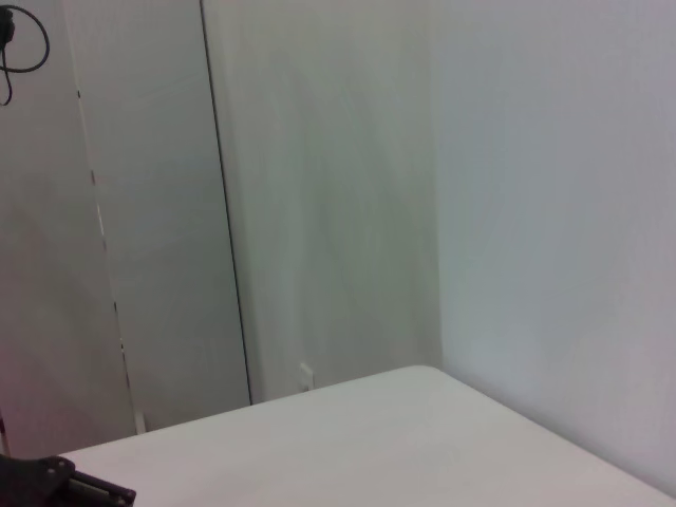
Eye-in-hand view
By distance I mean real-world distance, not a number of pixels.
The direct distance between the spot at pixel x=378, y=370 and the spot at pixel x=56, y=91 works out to 103.1cm.
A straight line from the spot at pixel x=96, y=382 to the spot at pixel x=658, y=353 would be 146.5cm long.
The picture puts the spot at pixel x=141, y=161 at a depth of 160.2cm.
